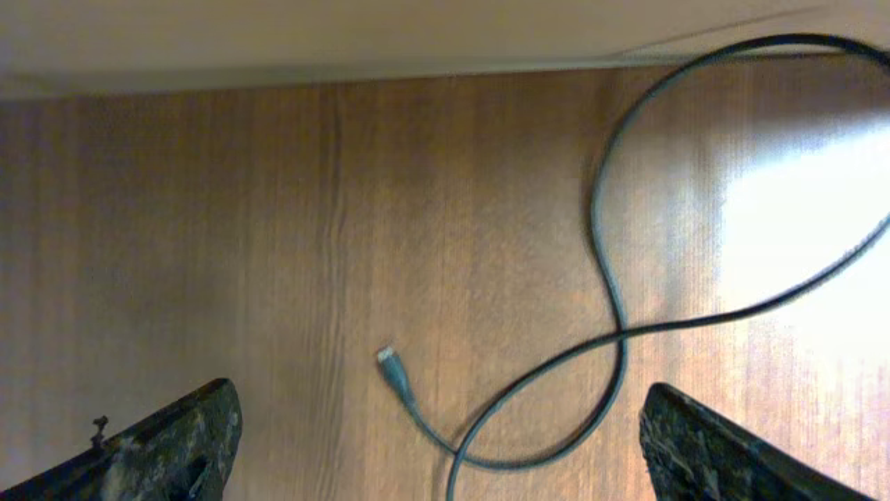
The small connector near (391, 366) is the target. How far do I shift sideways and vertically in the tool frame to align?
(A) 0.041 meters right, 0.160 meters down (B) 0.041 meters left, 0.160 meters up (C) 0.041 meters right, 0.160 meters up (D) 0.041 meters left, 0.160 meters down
(D)
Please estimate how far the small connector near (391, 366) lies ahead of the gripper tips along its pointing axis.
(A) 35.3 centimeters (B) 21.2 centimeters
(B)
